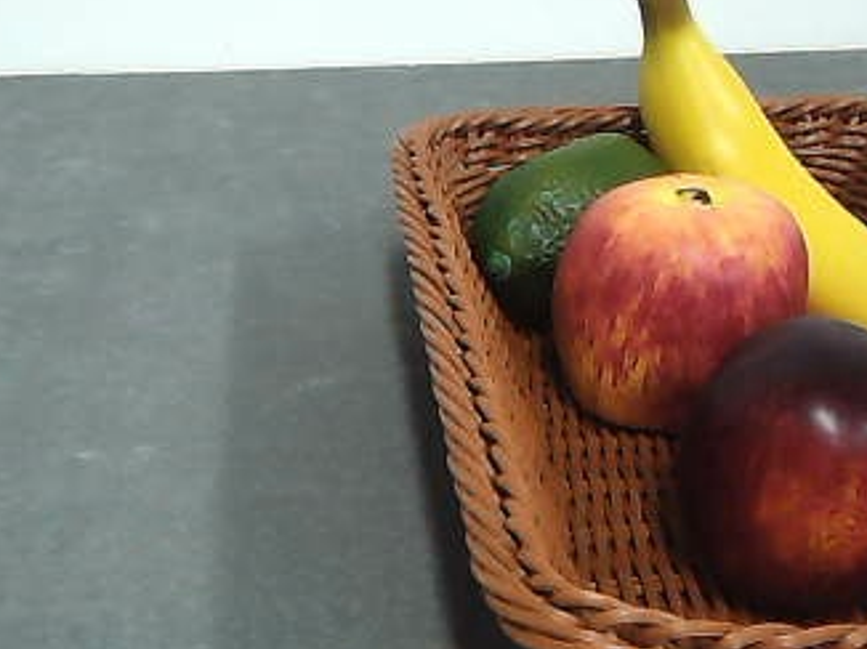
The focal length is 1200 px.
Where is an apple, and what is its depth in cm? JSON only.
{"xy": [679, 264], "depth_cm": 32.2}
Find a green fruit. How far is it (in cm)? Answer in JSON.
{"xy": [530, 211], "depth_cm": 38.9}
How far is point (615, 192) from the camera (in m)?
0.35
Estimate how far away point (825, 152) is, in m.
0.45
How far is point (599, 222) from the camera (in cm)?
34.2
